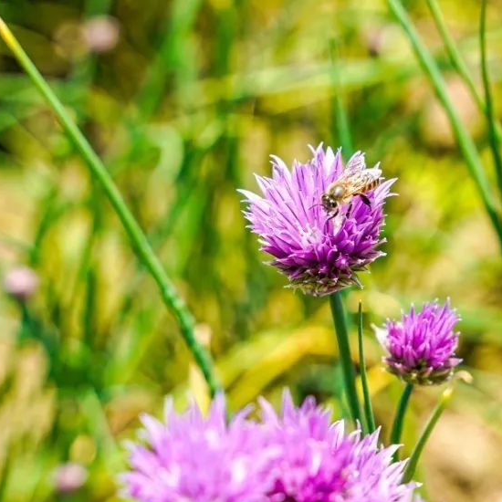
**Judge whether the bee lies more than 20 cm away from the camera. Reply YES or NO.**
YES

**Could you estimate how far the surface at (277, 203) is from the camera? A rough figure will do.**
29 cm

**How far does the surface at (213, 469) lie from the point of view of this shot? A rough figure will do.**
24 cm

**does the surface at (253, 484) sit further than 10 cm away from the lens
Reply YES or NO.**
YES

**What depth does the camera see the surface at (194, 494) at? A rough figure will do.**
24 cm

